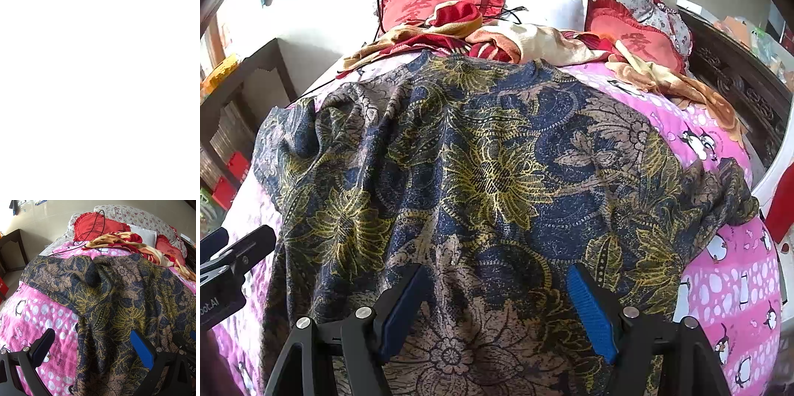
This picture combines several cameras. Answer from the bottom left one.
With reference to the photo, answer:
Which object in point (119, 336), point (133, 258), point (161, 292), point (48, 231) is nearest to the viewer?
point (119, 336)

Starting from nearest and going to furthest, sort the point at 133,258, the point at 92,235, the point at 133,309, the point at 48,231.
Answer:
the point at 133,309
the point at 133,258
the point at 92,235
the point at 48,231

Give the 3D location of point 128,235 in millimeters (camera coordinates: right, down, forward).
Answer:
(127, -255, 303)

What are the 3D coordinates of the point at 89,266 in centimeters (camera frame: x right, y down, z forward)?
(-1.8, -7.3, 20.3)

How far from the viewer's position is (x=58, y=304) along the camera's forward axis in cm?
19.5

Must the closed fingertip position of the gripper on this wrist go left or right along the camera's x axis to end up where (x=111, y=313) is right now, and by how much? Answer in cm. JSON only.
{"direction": "right", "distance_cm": 3.5}

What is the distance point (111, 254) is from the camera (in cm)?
28.6

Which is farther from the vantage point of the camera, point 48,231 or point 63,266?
point 48,231

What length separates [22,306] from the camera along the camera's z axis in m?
0.176

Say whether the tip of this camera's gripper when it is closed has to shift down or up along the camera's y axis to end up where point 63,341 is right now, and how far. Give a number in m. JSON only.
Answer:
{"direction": "down", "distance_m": 0.044}

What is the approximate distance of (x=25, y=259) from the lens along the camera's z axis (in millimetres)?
1175

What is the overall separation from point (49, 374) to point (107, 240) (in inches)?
16.77

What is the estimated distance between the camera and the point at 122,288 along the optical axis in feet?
0.710

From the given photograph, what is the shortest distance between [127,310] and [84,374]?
151 mm

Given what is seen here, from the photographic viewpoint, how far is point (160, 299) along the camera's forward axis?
201 millimetres

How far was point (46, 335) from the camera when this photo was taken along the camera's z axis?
0.082 m

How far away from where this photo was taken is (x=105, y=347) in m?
0.141

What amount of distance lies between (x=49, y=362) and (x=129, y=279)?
0.256 m

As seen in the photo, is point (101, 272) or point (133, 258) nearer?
point (101, 272)

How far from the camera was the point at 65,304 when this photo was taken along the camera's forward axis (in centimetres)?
18.4

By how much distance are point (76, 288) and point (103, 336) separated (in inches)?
4.27

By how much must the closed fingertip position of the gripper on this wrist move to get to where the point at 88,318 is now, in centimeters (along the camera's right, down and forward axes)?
(-0.8, -0.5, 3.9)

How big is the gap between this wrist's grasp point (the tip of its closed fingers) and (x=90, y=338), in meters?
0.045

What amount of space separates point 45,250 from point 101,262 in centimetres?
50.6

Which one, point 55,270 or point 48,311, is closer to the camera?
point 48,311

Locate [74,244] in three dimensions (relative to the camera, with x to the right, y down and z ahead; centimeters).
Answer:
(-14.0, -33.9, 50.5)

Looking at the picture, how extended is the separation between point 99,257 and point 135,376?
0.981ft
